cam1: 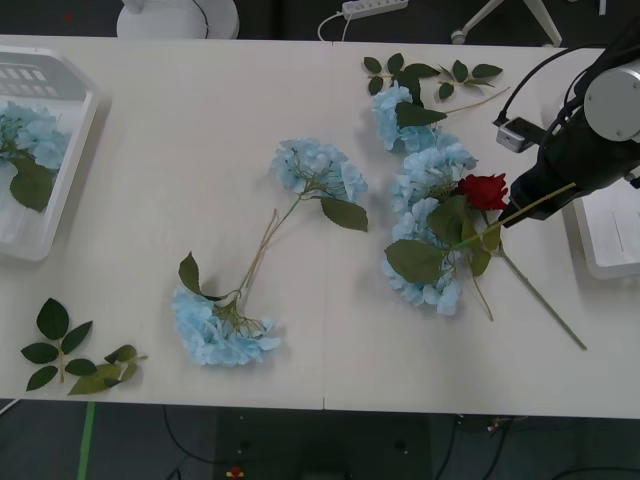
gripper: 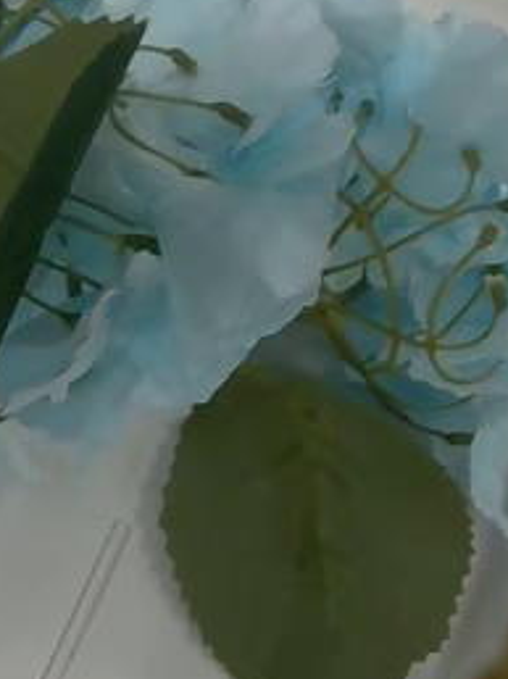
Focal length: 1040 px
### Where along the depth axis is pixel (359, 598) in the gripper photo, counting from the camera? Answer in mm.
294 mm

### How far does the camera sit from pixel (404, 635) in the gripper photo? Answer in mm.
293 mm

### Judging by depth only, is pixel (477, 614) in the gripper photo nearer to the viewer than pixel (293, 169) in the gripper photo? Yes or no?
no

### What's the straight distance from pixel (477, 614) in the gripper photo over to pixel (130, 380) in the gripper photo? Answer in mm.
124 mm

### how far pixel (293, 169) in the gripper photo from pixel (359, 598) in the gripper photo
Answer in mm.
125 mm

